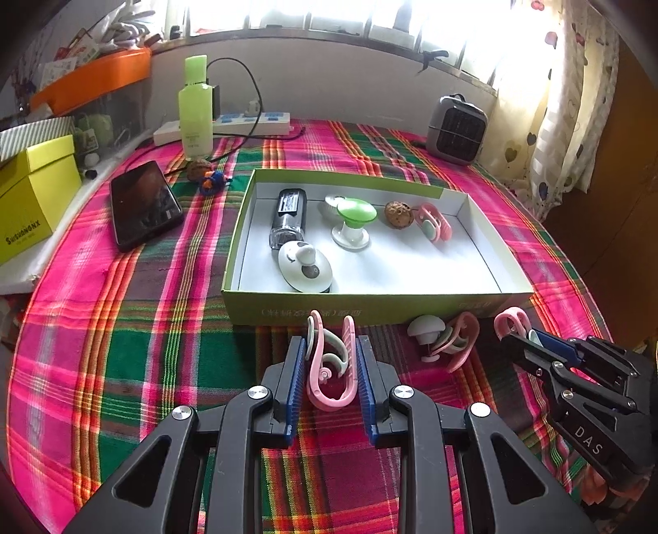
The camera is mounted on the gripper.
[request] How far from the camera would you say the plaid cloth at (123,329) is in inches?
[reply] ~5.3in
[request] How far from the camera would you say the green bottle at (196,107) is in inches?
[reply] ~9.5in
[request] How far from the camera would you say the green box at (370,306) is in inches?
[reply] ~5.9in
[request] How far from the camera would you say the power strip at (247,123) is in inches?
[reply] ~13.8in
[request] How far from the camera would you say the white round gadget at (304,267) is in inches?
[reply] ~6.5in
[request] How far from the camera would you say the spot at (501,296) is in inches?
[reply] ~6.3in
[request] Which would the camera see as farther away: the walnut at (399,215) or the green-topped stand at (354,222)?
[reply] the walnut
